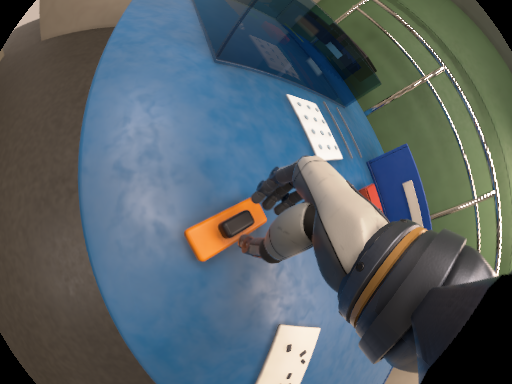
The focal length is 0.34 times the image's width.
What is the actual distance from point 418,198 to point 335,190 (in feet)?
2.503

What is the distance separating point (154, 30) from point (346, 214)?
56.7 cm

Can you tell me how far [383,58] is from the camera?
1.095m

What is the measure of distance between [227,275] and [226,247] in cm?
4.2

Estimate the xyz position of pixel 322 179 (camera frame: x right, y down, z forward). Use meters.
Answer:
(0.041, -0.008, 0.102)

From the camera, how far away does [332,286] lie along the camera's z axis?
0.072m

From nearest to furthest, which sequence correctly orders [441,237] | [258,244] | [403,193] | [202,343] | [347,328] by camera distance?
[441,237] < [258,244] < [202,343] < [347,328] < [403,193]

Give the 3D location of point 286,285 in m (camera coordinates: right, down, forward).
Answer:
(0.051, 0.157, 0.264)

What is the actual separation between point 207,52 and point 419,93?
1.859 m

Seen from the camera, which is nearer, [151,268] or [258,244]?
[258,244]

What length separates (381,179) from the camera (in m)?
0.643

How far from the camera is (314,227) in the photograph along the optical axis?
0.087 metres

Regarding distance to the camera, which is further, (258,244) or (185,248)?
(185,248)

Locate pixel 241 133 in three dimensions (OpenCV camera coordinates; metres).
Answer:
(-0.027, -0.108, 0.311)

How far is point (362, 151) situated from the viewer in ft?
2.342

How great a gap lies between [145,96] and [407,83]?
2.028 metres

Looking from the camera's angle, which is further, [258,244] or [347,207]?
[258,244]

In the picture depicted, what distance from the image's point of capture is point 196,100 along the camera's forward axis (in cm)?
27.7

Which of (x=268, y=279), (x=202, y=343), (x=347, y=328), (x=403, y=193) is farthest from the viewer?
(x=403, y=193)

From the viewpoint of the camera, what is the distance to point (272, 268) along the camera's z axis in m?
0.260

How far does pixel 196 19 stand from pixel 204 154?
57.0cm

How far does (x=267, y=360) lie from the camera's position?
189 mm

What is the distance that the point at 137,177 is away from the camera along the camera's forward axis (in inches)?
7.46
